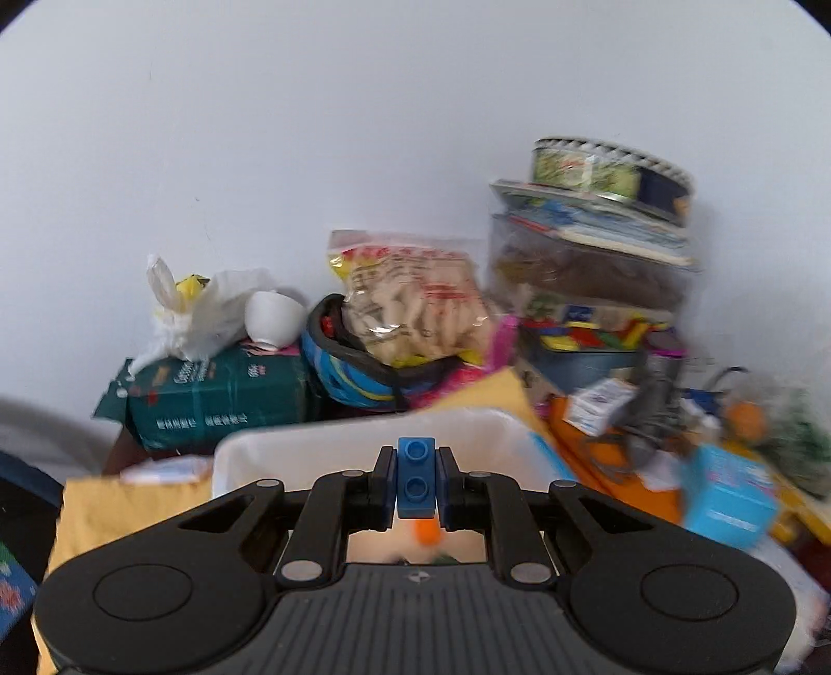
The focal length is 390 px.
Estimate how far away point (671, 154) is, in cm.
50.7
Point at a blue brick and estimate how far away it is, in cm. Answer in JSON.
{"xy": [416, 478], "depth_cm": 12.2}
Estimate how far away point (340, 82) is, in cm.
46.8
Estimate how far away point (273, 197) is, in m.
0.529
